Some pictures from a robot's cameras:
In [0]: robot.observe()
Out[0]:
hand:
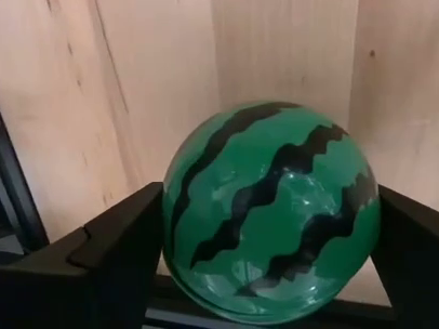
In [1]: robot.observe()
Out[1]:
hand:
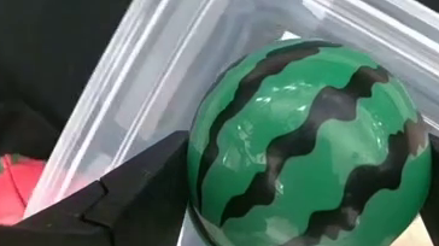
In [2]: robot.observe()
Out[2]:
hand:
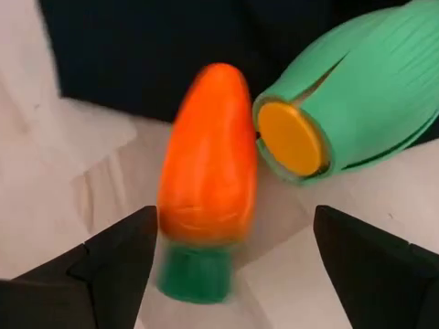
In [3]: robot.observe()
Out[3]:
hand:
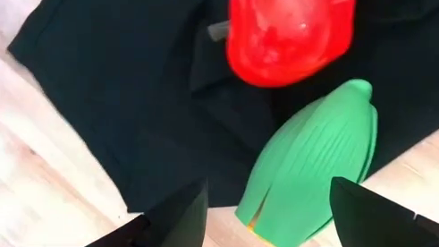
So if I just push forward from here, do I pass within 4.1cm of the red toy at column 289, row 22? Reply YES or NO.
NO

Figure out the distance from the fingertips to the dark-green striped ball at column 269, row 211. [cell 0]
Looks like 3.2cm.

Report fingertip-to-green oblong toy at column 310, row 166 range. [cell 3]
I'd put it at 2.5cm.

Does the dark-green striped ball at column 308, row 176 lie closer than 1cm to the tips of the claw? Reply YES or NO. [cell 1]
NO

